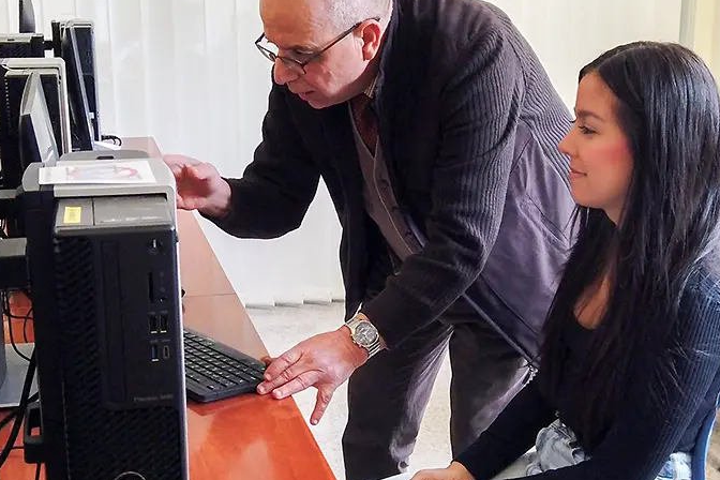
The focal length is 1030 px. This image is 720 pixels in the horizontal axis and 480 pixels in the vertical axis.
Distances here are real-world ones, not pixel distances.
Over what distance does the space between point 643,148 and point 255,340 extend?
69 cm

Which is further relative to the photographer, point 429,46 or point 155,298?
point 429,46

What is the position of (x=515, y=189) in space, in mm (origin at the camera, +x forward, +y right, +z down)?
(1846, 280, -91)

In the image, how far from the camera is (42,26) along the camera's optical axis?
3.41 m

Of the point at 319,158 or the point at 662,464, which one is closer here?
the point at 662,464

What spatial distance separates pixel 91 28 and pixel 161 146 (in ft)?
3.29

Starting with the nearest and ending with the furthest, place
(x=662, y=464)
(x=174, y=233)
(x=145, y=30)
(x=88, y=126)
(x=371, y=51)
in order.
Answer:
(x=174, y=233) < (x=662, y=464) < (x=371, y=51) < (x=88, y=126) < (x=145, y=30)

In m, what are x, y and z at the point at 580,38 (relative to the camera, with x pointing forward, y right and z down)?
(3.91, 0.84, -0.77)

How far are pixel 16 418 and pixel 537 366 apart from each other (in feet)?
2.68

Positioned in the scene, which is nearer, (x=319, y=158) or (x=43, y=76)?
(x=43, y=76)

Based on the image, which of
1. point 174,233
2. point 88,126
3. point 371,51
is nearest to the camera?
point 174,233

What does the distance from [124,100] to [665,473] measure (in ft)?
8.53

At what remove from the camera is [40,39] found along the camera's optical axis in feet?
6.88

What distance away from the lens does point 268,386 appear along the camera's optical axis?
144 cm

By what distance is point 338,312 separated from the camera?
3.83 meters

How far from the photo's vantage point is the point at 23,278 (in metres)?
0.91

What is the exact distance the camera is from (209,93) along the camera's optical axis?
3.60m

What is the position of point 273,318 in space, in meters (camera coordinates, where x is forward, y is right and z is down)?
(3.75, -0.32, 0.29)

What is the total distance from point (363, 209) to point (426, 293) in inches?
13.7

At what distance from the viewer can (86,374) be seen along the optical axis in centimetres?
85

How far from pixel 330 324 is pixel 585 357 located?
7.67ft

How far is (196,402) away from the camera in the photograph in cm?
142

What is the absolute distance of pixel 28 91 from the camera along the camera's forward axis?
1228mm
